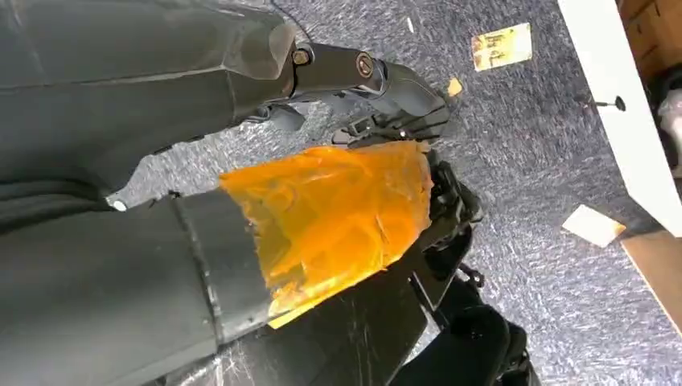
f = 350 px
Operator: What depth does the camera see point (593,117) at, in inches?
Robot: 23.3
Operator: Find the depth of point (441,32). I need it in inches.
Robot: 23.8
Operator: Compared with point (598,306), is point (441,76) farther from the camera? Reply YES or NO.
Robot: NO
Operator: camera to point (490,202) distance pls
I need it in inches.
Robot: 28.1
